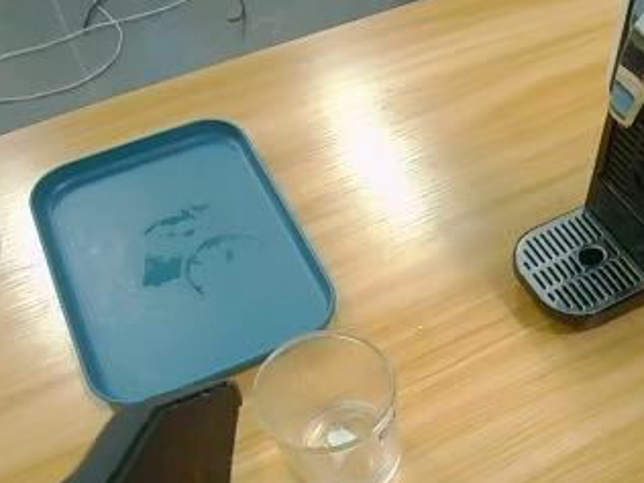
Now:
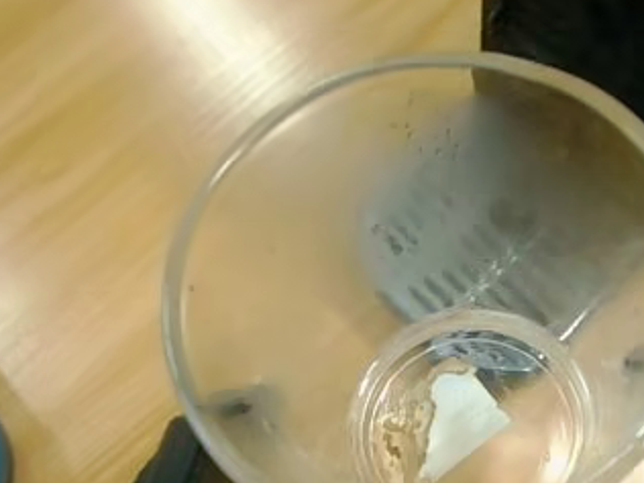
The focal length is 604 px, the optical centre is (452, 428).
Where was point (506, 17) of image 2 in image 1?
[603, 174]
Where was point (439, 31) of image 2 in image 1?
[571, 178]
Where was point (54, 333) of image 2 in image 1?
[361, 265]
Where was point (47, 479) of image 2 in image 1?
[346, 323]
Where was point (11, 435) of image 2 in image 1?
[333, 301]
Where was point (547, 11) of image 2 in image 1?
[620, 174]
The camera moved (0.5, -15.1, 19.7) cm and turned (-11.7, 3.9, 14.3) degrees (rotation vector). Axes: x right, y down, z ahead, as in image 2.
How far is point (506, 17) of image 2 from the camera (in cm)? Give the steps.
In image 1: (603, 174)
Lens distortion: small
Corrected for the turn = (603, 174) rotated by (11.7, -3.9, -14.3) degrees = (485, -11)
Parallax in y = -11 - 17 = -28 px
Pixels from centre = -11 - 428 = -439 px
Depth = (focal length * move down - pixels from centre * move ahead) / parallax = (604 * (-15.1) - (-439) * 19.7) / (-28) = (-9120.4 - (-8648.3)) / (-28) = -472.1 / (-28) = 16.9 cm
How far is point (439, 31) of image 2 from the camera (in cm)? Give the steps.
In image 1: (571, 178)
Lens distortion: small
Corrected for the turn = (571, 178) rotated by (11.7, -3.9, -14.3) degrees = (452, 2)
Parallax in y = 2 - 31 = -29 px
Pixels from centre = 2 - 428 = -426 px
Depth = (focal length * move down - pixels from centre * move ahead) / parallax = (604 * (-15.1) - (-426) * 19.7) / (-29) = (-9120.4 - (-8392.2)) / (-29) = -728.2 / (-29) = 25.1 cm
